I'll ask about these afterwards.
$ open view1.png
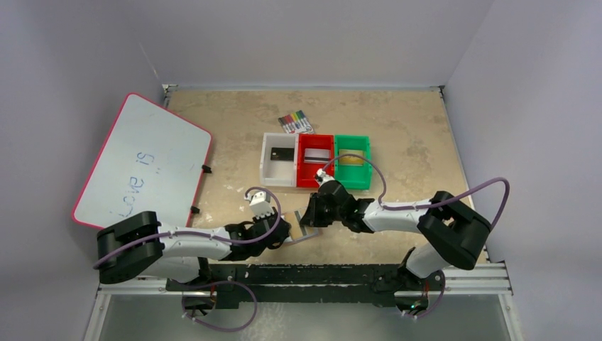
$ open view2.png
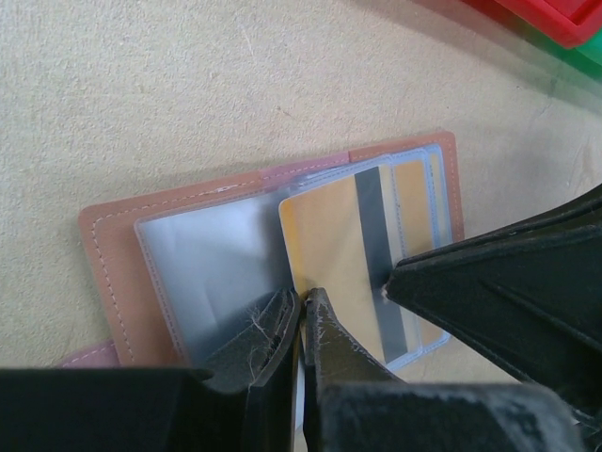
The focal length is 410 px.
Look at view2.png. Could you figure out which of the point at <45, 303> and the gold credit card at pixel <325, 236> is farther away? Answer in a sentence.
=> Of the two, the point at <45, 303> and the gold credit card at pixel <325, 236>, the farther is the gold credit card at pixel <325, 236>.
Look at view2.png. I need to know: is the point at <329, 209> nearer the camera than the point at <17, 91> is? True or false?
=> false
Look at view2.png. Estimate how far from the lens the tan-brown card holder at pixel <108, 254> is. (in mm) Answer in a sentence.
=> The range from the camera to the tan-brown card holder at pixel <108, 254> is 127 millimetres.
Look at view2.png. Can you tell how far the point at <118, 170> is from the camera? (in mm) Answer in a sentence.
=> The distance from the camera to the point at <118, 170> is 128 millimetres.
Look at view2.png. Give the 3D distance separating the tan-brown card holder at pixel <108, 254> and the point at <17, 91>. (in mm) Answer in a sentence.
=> The point at <17, 91> lies at a distance from the tan-brown card holder at pixel <108, 254> of about 51 millimetres.
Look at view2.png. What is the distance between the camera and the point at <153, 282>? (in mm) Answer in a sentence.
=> Measured from the camera, the point at <153, 282> is 133 millimetres away.
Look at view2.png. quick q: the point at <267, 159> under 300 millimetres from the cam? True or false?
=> true
